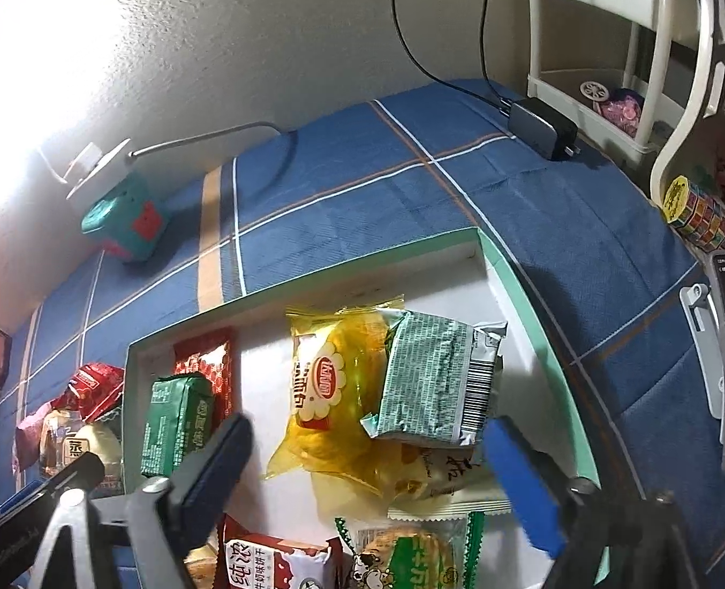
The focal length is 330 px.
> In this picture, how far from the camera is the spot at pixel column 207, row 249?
approx. 30.3 cm
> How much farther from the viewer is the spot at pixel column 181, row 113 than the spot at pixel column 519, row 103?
approx. 4.2 cm
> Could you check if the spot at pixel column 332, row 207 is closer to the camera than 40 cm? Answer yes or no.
yes
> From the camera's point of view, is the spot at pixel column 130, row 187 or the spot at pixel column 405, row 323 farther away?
the spot at pixel column 130, row 187
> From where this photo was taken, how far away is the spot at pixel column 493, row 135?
approx. 31.0 cm
